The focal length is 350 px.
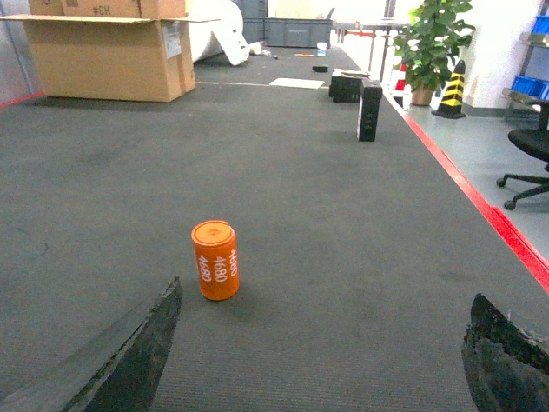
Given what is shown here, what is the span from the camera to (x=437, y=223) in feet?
1.799

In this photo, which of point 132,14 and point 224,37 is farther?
point 224,37

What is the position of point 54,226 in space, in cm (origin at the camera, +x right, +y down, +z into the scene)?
(-32.9, 3.1, 52.6)

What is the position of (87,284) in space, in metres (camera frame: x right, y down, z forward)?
(-0.222, 0.094, 0.416)

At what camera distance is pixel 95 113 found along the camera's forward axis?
1.067m

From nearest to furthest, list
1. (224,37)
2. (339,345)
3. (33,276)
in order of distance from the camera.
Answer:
(339,345)
(33,276)
(224,37)

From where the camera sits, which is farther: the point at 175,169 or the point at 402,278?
the point at 175,169

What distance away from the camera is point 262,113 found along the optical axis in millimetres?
1091

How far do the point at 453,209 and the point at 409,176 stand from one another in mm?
143

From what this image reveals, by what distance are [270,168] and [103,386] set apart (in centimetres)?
67.3

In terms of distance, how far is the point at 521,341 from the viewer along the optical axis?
74 millimetres

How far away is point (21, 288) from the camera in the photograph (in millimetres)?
412

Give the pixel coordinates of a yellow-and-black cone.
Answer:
[448,89]

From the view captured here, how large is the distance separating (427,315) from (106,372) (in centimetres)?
38.1

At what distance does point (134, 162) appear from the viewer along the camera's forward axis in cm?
74.7

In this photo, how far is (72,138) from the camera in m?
0.877

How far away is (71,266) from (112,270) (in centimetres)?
5.6

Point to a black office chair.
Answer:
[534, 155]

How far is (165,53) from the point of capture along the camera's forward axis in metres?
1.123
